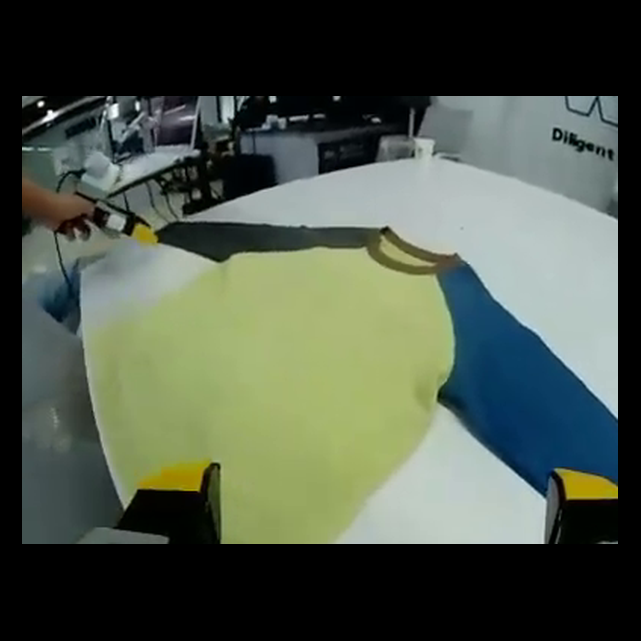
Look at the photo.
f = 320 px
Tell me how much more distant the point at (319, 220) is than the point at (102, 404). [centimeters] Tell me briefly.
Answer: 28.4 centimetres farther.
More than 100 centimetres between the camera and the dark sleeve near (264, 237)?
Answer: no
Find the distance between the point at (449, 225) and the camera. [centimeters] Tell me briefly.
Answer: The point at (449, 225) sits about 51.3 centimetres away.
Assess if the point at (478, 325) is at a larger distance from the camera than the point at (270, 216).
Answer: no
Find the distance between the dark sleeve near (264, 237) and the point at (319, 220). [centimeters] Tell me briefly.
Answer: Close to 10.5 centimetres.
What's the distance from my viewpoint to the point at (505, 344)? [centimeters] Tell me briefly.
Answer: Somewhere near 27.5 centimetres.
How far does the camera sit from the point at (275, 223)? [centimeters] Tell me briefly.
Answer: About 55.8 centimetres.
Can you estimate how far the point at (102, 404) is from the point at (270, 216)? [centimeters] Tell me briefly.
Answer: That's roughly 45.1 centimetres.
